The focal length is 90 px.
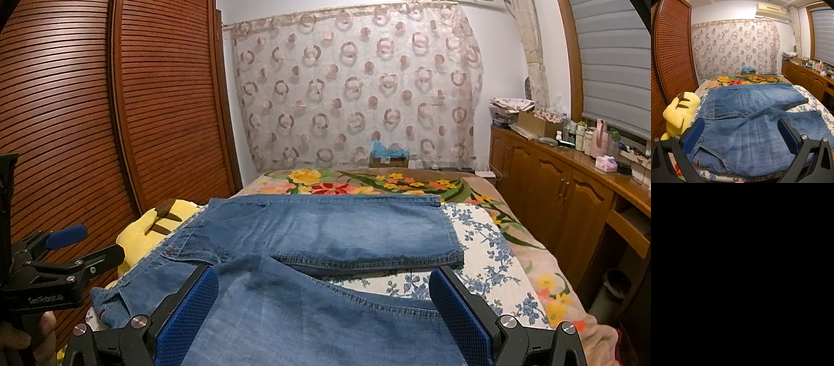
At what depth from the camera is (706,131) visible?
22.8cm

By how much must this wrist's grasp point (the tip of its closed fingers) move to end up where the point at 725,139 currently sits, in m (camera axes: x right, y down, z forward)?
(-0.043, 0.089, 0.079)

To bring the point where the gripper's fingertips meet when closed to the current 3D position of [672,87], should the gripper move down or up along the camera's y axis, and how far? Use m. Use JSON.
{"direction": "up", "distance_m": 0.088}

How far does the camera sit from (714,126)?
24.9 centimetres

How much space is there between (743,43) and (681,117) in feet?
6.409

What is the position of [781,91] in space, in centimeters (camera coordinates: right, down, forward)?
(21.5, -0.3, 45.5)

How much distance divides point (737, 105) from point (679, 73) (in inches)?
32.06

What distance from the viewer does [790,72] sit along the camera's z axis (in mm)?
1803

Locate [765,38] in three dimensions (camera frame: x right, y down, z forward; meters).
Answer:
(0.568, -1.288, 1.780)

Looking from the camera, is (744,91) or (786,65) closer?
(744,91)

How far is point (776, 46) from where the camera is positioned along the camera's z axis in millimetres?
1856

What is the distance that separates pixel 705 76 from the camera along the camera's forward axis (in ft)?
6.746

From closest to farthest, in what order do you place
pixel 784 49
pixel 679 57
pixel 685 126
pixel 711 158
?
pixel 711 158 < pixel 685 126 < pixel 679 57 < pixel 784 49

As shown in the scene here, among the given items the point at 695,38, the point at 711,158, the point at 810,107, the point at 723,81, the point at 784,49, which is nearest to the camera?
the point at 711,158

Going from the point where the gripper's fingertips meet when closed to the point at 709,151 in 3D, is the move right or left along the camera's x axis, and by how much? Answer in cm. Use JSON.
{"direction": "left", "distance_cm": 7.9}

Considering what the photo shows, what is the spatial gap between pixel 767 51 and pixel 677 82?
77.77 inches

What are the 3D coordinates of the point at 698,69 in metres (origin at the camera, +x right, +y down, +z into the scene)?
(-1.091, -0.566, 1.952)

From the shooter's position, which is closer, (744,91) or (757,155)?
(757,155)

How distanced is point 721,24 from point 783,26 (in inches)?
61.94

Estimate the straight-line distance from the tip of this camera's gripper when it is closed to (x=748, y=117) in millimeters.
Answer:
146

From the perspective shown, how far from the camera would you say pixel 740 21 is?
1.549 m

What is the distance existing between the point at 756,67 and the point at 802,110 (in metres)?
1.914

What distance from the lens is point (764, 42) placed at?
182.8cm

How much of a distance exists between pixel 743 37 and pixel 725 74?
103.2cm

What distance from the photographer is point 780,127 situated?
9.2cm

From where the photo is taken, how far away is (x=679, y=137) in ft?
0.189

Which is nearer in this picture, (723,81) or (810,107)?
(810,107)
